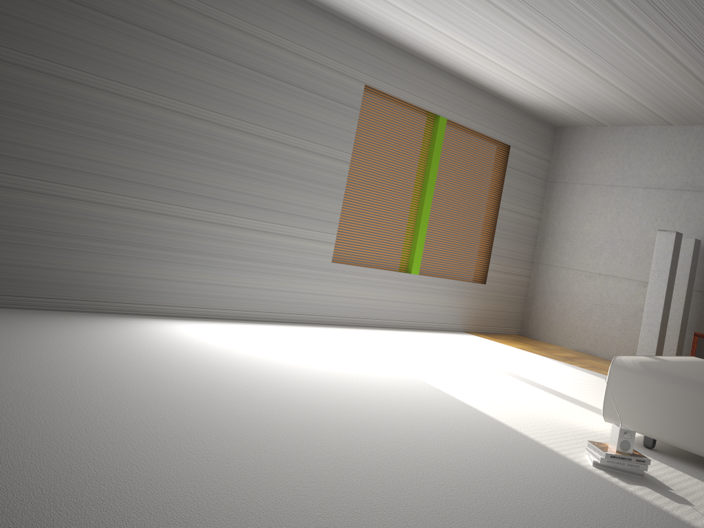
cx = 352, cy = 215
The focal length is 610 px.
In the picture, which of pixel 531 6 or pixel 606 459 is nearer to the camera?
pixel 606 459

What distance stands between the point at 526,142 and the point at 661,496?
6.16 metres

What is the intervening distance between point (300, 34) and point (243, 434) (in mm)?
4146

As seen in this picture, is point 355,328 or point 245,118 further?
point 355,328

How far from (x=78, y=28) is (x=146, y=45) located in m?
0.53

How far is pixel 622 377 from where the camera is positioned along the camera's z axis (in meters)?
3.95

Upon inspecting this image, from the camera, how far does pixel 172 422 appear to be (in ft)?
9.05

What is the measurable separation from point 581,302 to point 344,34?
494cm

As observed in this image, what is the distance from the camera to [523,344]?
797 cm

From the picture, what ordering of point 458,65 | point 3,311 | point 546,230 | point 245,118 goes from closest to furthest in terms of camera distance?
point 3,311 → point 245,118 → point 458,65 → point 546,230

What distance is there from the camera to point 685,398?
12.0 feet

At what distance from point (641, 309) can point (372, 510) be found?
6.62 m

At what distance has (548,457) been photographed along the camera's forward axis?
10.8 feet

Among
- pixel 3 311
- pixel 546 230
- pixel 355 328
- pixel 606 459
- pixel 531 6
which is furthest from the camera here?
pixel 546 230

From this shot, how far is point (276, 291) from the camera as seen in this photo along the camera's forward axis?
5.99 m

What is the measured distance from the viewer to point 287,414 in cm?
319

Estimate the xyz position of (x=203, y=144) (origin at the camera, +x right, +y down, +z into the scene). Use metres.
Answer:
(-1.30, -0.62, 5.31)

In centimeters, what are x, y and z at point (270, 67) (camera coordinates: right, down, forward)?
(-76, -139, 569)

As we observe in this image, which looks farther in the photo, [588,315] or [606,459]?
[588,315]

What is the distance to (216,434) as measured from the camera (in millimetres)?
2705

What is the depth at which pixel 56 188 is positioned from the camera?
4.56 meters

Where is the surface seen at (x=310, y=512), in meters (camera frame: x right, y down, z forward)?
(-0.15, 1.04, 2.13)

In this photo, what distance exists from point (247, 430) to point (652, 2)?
13.8 ft
